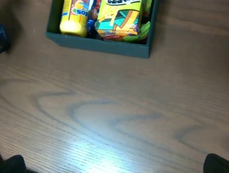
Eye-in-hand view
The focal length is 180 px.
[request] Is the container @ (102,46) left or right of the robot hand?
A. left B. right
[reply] A. left
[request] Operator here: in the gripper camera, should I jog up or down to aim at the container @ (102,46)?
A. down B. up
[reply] B. up
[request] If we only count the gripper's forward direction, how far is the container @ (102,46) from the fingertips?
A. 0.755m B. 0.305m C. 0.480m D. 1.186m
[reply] B. 0.305m
